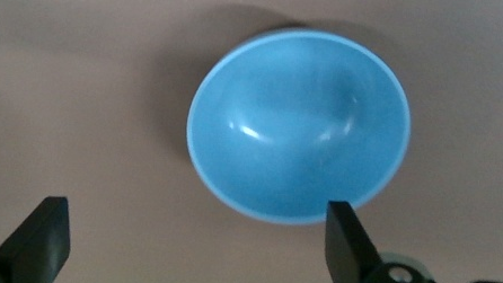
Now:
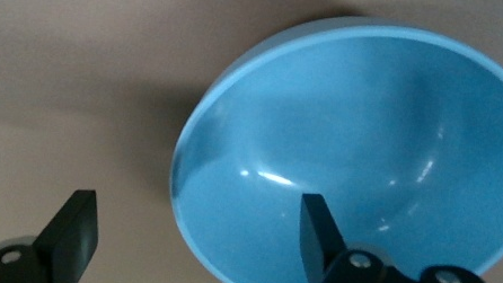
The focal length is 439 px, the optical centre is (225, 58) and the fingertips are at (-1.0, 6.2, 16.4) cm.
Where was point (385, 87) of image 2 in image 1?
[321, 72]
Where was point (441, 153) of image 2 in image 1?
[355, 119]
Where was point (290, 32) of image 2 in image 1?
[261, 33]
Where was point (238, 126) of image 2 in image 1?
[230, 94]
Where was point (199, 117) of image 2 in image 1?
[205, 85]
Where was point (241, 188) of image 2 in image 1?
[230, 136]
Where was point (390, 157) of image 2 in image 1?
[324, 120]
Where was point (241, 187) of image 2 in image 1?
[230, 135]
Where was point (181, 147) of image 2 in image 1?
[194, 103]
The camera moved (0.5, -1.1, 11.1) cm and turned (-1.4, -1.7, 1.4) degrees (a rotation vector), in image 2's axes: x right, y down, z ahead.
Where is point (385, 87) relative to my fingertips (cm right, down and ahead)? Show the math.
In image 1: (321, 72)
Lens distortion: small
Corrected for the turn = (321, 72) rotated by (1.4, 1.7, -1.4) degrees = (335, 59)
Shift in x = 335 − 385 = -50 px
Pixels from centre = 335 − 225 = 110 px
Depth = (focal length × move right − pixels from centre × move ahead) / shift = (439 × 0.5 − 110 × 11.1) / (-50) = (219.5 − 1221) / (-50) = -1001.5 / (-50) = 20.0 cm
Right of the camera = (x − centre x) × depth / focal length = (385 − 225) × 20.0 / 439 = 7.3 cm
Down from the camera = (y − centre y) × depth / focal length = (87 − 58) × 20.0 / 439 = 1.3 cm
From the fingertips = (right, down, depth) − fingertips = (7.3, 1.3, 20.0) − (-1.0, 6.2, 16.4) = (8.3, -4.9, 3.6) cm
Between the fingers? no
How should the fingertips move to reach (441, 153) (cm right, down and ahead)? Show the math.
In image 1: (355, 119)
Lens distortion: small
Corrected for the turn = (355, 119) rotated by (1.4, 1.7, -1.4) degrees = (370, 105)
Shift in x = 370 − 441 = -71 px
Pixels from centre = 370 − 225 = 145 px
Depth = (focal length × move right − pixels from centre × move ahead) / shift = (439 × 0.5 − 145 × 11.1) / (-71) = (219.5 − 1609.5) / (-71) = -1390 / (-71) = 19.6 cm
Right of the camera = (x − centre x) × depth / focal length = (441 − 225) × 19.6 / 439 = 9.6 cm
Down from the camera = (y − centre y) × depth / focal length = (153 − 58) × 19.6 / 439 = 4.2 cm
From the fingertips = (right, down, depth) − fingertips = (9.6, 4.2, 19.6) − (-1.0, 6.2, 16.4) = (10.6, -2.0, 3.2) cm
Between the fingers? no
